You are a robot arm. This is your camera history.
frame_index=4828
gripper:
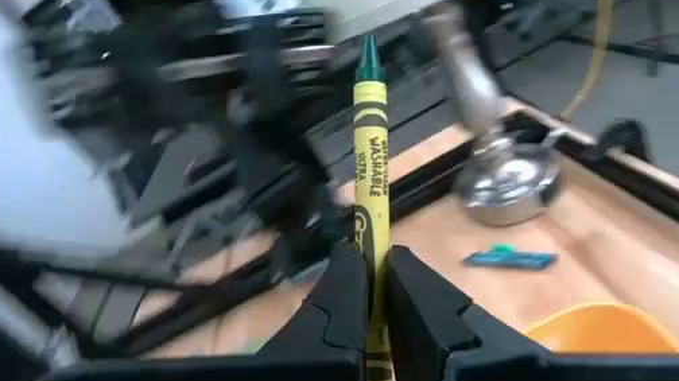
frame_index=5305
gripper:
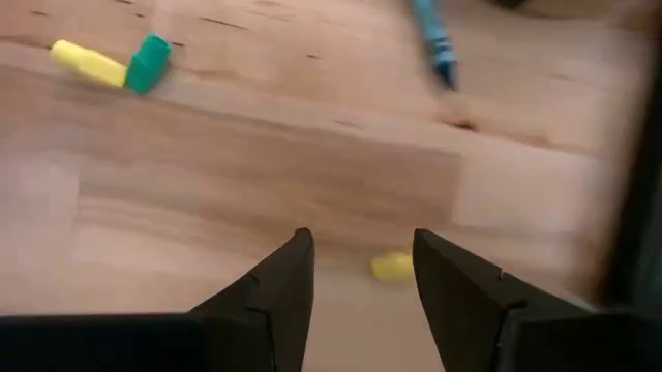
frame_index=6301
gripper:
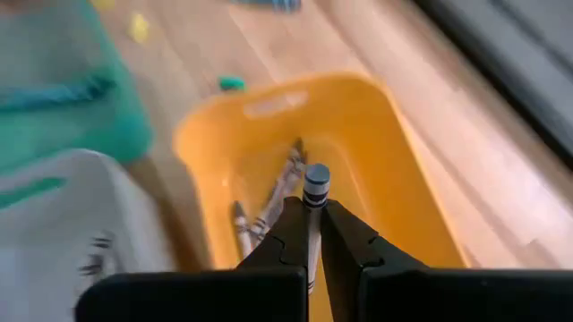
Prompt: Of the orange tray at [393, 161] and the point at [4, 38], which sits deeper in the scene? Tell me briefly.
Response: The point at [4, 38].

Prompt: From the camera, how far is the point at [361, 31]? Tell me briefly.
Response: Somewhere near 310 mm.

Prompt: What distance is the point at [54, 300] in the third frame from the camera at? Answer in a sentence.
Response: The point at [54, 300] in the third frame sits about 211 mm away.

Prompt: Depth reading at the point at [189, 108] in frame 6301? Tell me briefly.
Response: Depth: 270 mm.

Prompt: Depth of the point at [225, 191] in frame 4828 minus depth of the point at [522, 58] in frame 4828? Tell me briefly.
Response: Something like -1920 mm.

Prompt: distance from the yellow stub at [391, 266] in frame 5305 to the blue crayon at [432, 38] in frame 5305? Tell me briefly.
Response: Just about 109 mm.

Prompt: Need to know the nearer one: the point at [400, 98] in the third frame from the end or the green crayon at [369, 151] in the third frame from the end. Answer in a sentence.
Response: Pretty sure it's the green crayon at [369, 151] in the third frame from the end.

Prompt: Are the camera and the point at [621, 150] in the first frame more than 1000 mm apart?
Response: no

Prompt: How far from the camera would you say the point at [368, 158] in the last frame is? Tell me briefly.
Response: 241 mm.

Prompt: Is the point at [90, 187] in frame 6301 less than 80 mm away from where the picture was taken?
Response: no

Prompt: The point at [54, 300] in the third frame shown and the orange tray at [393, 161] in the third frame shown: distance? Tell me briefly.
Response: About 267 mm apart.

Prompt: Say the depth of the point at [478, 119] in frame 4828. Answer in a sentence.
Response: Its depth is about 490 mm.

